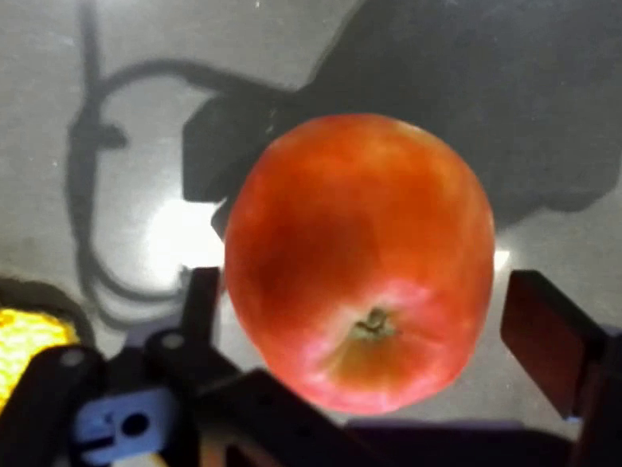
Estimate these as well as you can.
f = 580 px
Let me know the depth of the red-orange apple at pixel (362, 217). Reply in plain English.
Approximately 14.4 centimeters.

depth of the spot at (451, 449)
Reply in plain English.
About 9.3 centimeters.

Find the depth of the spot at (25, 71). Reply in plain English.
Depth: 20.7 centimeters.

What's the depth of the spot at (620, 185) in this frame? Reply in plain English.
The depth is 23.6 centimeters.

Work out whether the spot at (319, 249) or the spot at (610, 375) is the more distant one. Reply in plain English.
The more distant is the spot at (319, 249).

